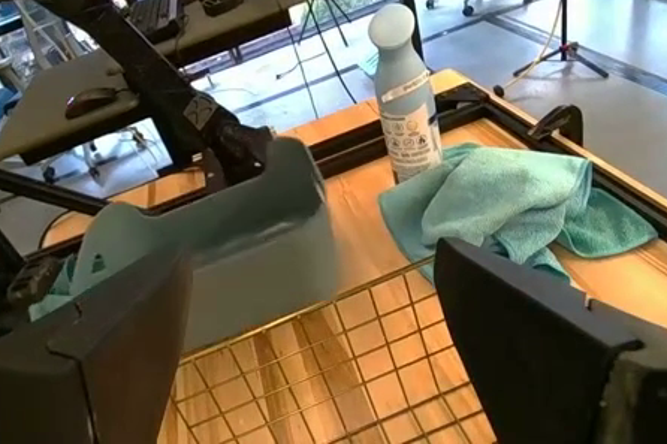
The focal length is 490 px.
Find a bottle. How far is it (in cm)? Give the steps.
Location: (403, 94)
Edges: (388, 5), (419, 173)
Apparent size = √((419 − 388)² + (173 − 5)²) = 171 px
Actual size ≈ 18.2 cm
Depth = focal length × actual size / apparent size = 490 × 18.2 / 171 = 52.2 cm
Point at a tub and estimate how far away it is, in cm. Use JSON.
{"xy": [220, 242], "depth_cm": 63.5}
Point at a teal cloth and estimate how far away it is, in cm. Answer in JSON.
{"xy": [510, 198], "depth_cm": 46.2}
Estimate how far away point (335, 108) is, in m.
2.757
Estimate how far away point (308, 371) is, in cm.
46.0
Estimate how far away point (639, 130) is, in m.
1.872
